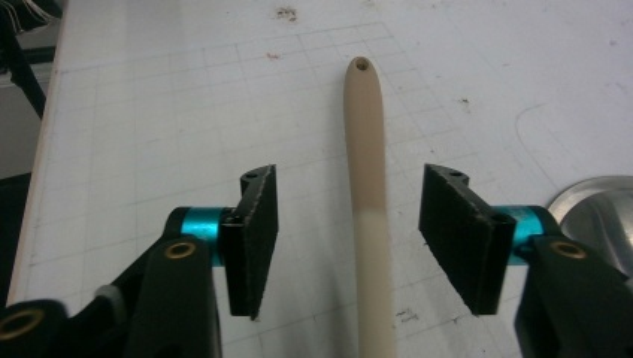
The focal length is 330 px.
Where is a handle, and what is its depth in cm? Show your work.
Position in the image: (366, 172)
Endpoints: (352, 208), (386, 206)
Apparent size = √((386 - 352)² + (208 - 206)²) = 34 px
True size ≈ 1.8 cm
Distance = focal length · true size / apparent size = 330 · 1.8 / 34 = 17.5 cm
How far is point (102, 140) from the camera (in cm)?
18.8
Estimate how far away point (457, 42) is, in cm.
25.2
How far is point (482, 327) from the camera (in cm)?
13.9
